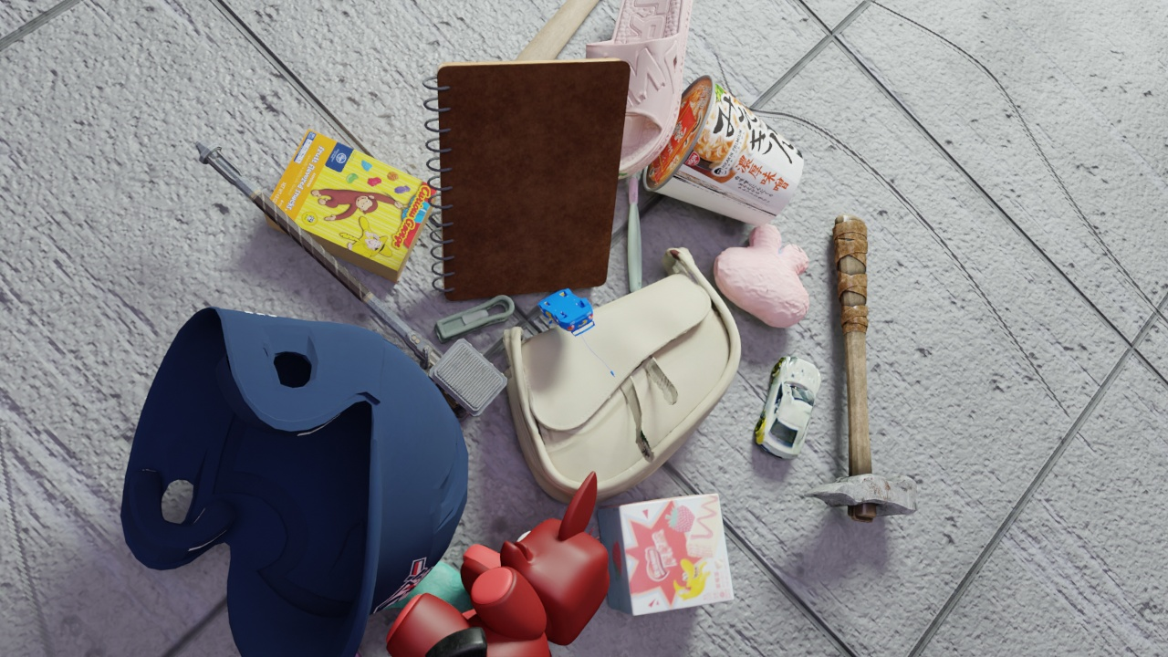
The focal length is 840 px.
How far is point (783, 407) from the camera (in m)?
0.816
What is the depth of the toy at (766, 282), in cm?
84.9
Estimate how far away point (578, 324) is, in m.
0.720
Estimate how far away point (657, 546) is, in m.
0.706
